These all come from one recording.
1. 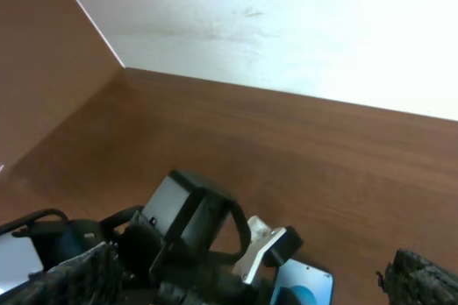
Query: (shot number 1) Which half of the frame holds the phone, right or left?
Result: right
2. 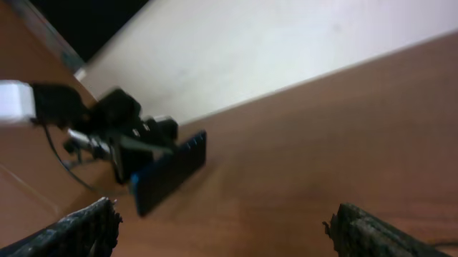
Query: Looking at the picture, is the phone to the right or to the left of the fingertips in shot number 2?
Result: left
